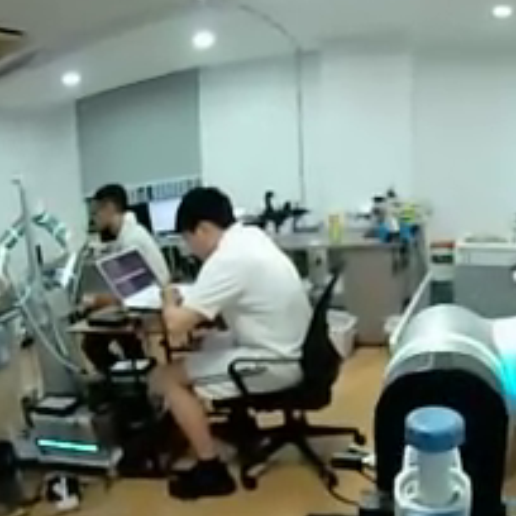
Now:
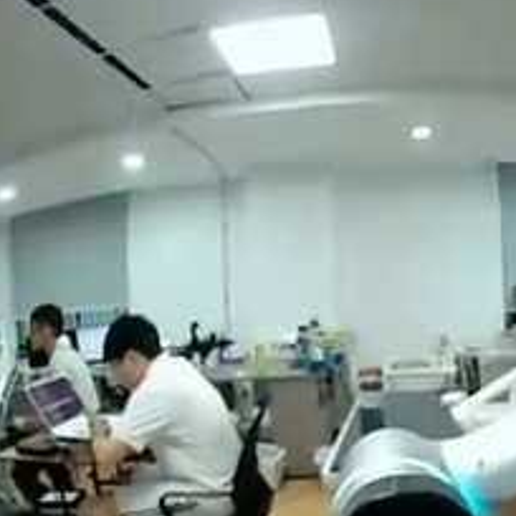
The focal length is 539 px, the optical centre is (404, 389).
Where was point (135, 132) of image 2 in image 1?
[204, 11]
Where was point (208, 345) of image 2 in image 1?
[282, 214]
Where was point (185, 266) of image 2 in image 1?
[259, 137]
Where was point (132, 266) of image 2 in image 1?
[205, 139]
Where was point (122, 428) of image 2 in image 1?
[194, 297]
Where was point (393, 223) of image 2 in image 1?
[473, 98]
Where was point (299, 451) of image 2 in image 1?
[370, 319]
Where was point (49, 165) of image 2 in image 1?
[115, 48]
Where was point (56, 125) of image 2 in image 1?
[121, 9]
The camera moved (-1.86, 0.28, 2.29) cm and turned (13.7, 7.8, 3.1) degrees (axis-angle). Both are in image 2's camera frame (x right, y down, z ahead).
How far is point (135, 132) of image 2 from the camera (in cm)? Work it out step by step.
Same point in image 1: (204, 11)
Lens distortion: too large to triangulate
Depth by eye ≈ 309.2 cm
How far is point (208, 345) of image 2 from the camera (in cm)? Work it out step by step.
Same point in image 1: (282, 214)
Lens distortion: too large to triangulate
Depth by eye ≈ 418.1 cm
